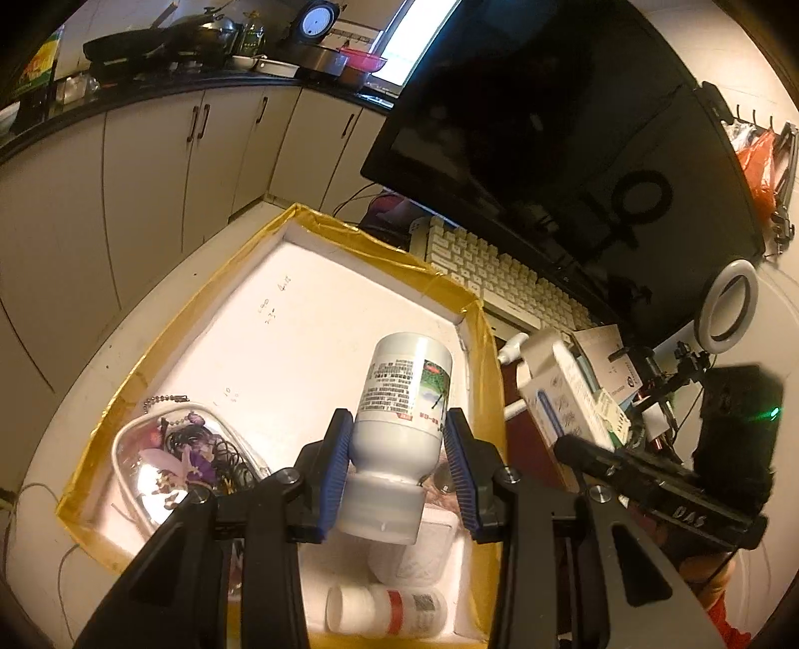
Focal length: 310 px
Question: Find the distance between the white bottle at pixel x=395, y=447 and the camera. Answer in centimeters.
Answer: 9.7 centimeters

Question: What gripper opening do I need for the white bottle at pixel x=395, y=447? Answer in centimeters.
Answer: 3.1 centimeters

